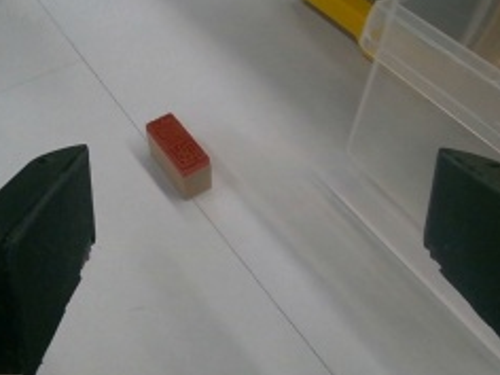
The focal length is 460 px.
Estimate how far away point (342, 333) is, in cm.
18.4
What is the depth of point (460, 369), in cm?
17.6
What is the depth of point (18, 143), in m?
0.242
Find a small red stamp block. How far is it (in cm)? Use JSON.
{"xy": [176, 151], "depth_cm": 21.1}
